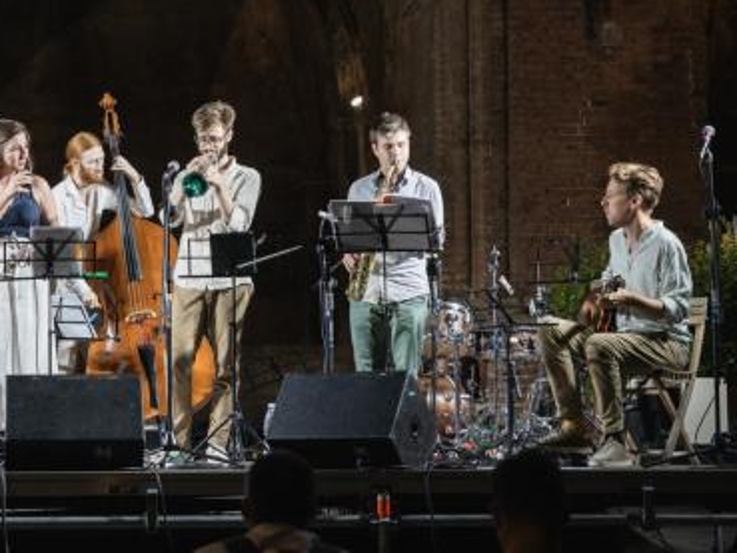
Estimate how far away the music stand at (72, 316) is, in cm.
1049.2
